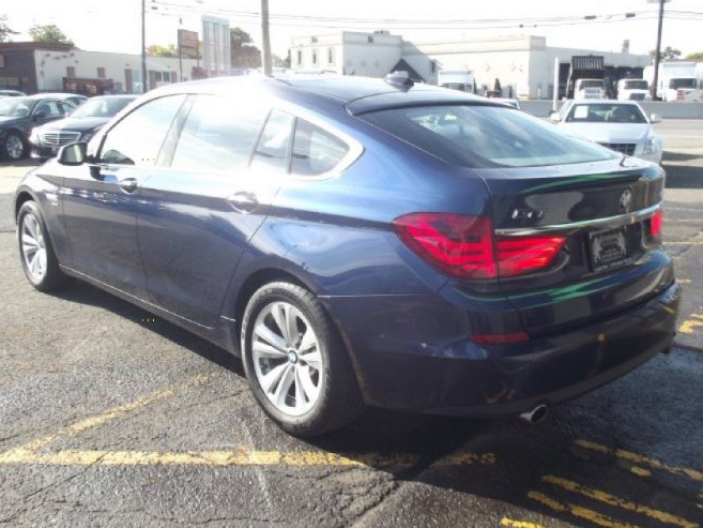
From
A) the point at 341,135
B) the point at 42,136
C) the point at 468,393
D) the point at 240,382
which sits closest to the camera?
the point at 468,393

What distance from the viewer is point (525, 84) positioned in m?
67.6

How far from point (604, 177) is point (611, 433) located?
1.28 m

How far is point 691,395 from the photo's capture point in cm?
385

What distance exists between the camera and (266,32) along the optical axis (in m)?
22.3

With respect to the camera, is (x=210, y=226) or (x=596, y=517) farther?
(x=210, y=226)

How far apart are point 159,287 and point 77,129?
42.2 ft

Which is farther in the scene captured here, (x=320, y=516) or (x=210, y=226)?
(x=210, y=226)

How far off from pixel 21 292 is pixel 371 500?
4120 millimetres

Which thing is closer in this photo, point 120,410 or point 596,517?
point 596,517

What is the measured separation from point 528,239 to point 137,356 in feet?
8.90

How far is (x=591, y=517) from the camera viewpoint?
2778 mm

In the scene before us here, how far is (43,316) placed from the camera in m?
5.20

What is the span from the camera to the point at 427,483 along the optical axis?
119 inches

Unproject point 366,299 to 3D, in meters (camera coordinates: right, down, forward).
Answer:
(0.06, 0.15, 2.92)

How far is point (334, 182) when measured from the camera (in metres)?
3.19

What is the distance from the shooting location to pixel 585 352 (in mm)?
2887

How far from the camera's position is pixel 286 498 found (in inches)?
115

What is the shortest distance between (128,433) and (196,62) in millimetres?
67981

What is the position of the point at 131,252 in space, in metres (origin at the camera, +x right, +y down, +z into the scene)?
(-1.38, -0.07, 4.38)

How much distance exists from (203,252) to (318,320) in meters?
0.98

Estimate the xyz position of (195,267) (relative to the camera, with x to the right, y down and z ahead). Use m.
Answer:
(-0.85, 0.02, 3.83)

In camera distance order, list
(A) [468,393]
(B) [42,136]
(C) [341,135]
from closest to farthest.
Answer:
(A) [468,393] → (C) [341,135] → (B) [42,136]
